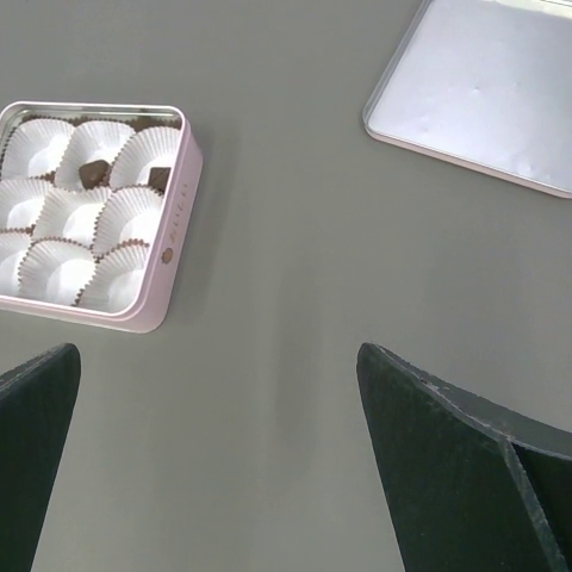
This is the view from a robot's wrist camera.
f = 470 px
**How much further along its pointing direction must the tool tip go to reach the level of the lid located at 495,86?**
About 29.5 centimetres.

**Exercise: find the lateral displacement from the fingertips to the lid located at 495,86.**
Close to 22.6 centimetres to the right.

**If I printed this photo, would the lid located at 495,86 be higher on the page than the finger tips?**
Yes.

